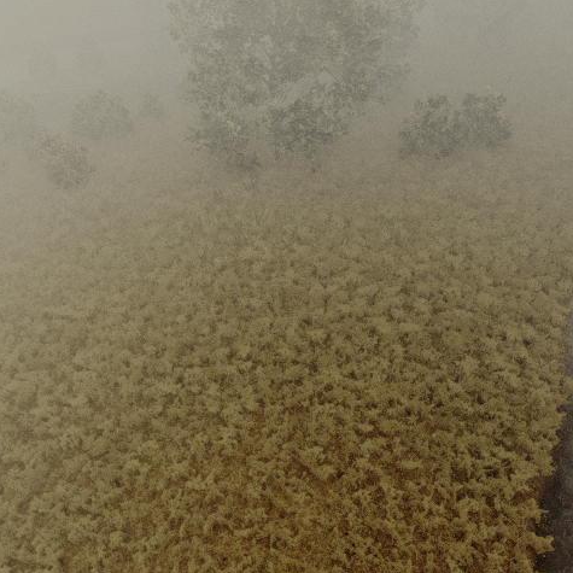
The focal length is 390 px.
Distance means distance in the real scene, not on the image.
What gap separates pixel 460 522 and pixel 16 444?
12.7 meters

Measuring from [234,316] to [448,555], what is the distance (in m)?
9.97

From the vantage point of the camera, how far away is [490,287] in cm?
1621

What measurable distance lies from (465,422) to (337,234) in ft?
33.4

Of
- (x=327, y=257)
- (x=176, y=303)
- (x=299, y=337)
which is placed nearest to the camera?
(x=299, y=337)

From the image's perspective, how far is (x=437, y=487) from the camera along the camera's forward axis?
10392mm

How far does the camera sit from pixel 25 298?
52.0 ft

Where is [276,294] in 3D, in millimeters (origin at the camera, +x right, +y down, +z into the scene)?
(-456, 395, 16205)

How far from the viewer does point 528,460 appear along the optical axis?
36.3 feet

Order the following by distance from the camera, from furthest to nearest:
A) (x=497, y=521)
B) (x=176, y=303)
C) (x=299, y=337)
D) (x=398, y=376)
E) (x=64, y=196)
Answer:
(x=64, y=196), (x=176, y=303), (x=299, y=337), (x=398, y=376), (x=497, y=521)

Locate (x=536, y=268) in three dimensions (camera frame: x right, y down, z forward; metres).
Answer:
(10.47, -0.71, 16.99)

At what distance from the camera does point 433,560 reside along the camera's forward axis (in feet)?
30.0

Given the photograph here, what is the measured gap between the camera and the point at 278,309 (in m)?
15.1

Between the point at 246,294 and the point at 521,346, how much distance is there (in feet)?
33.5

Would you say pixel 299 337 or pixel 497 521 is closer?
pixel 497 521

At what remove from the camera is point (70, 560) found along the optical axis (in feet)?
29.2

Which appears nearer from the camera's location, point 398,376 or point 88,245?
point 398,376

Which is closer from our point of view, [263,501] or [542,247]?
[263,501]
